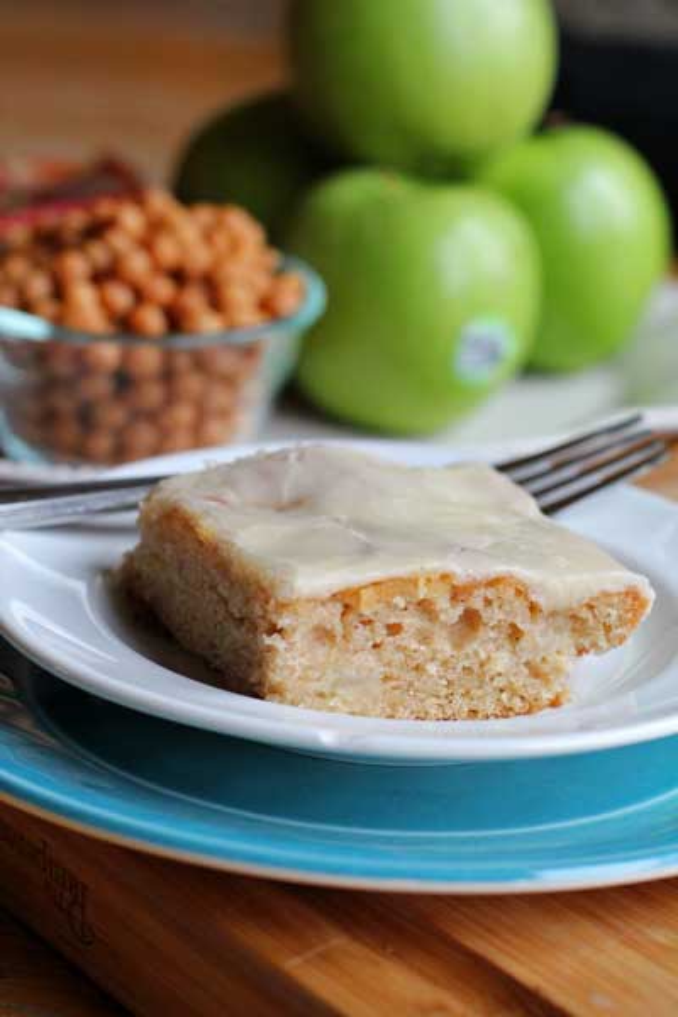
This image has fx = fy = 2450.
Between the green apple seen at <412, 299> and the surface at <273, 580>, the nearer to the camera turns out to be the surface at <273, 580>.
Between the oval sticker label on apple seen at <482, 350> and the surface at <327, 665>, the nearer to the camera turns out to be the surface at <327, 665>.
Between the surface at <387, 295> and the surface at <441, 605>, the nearer to the camera turns out to be the surface at <441, 605>.
